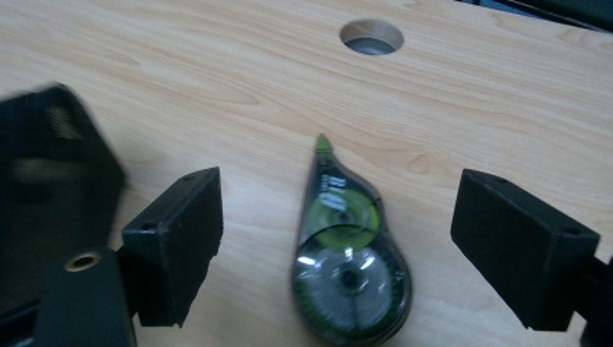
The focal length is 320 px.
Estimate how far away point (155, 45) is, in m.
0.235
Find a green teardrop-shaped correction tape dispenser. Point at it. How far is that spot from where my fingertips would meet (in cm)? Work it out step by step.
Where the fingertips would meet: pixel (330, 191), depth ~ 11.2 cm
Green teardrop-shaped correction tape dispenser: pixel (350, 276), depth ~ 12.4 cm
Forward = object depth - fingertip depth = 12.4 - 11.2 = 1.2 cm
Right of the fingertips ~ 0.9 cm
Down from the fingertips ~ 3.5 cm
Straight-line distance = sqrt(forward**2 + right**2 + down**2) = sqrt(1.2**2 + 0.9**2 + 3.5**2) = 3.8 cm
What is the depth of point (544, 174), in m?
0.171
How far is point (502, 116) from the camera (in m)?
0.195
